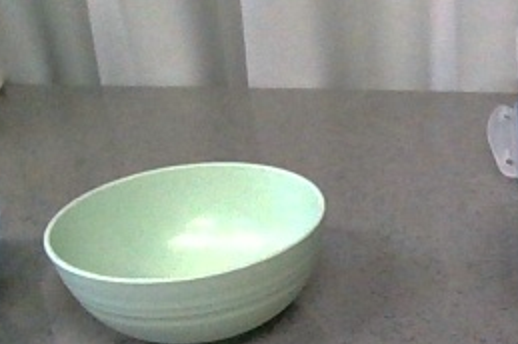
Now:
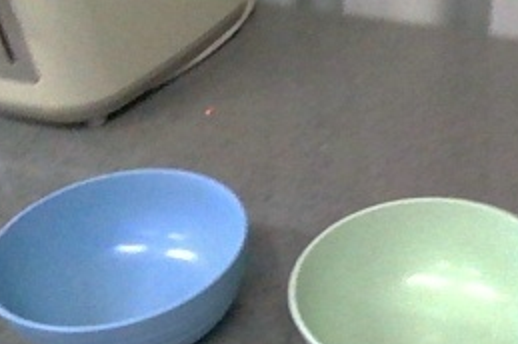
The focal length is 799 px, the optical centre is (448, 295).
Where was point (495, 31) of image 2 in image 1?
[253, 85]
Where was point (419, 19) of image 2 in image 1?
[177, 82]
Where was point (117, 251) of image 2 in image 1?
out of view
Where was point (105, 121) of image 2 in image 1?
out of view
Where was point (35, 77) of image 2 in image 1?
out of view
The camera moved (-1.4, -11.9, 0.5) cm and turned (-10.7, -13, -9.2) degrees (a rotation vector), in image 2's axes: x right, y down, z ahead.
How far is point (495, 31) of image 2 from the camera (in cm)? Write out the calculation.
In image 1: (253, 85)
Lens distortion: small
Corrected for the turn = (253, 85) rotated by (10.7, 13, 9.2) degrees = (480, -93)
Disparity in y = -93 - 31 = -124 px
Pixels from centre = -93 - 295 = -388 px
Depth = (focal length * move down - pixels from centre * move ahead) / disparity = (799 * (-11.9) - (-388) * 0.5) / (-124) = (-9508.1 - (-194)) / (-124) = -9314.1 / (-124) = 75.1 cm
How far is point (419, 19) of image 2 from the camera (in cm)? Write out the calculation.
In image 1: (177, 82)
Lens distortion: small
Corrected for the turn = (177, 82) rotated by (10.7, 13, 9.2) degrees = (405, -102)
Disparity in y = -102 - 19 = -121 px
Pixels from centre = -102 - 295 = -397 px
Depth = (focal length * move down - pixels from centre * move ahead) / disparity = (799 * (-11.9) - (-397) * 0.5) / (-121) = (-9508.1 - (-198.5)) / (-121) = -9309.6 / (-121) = 76.9 cm
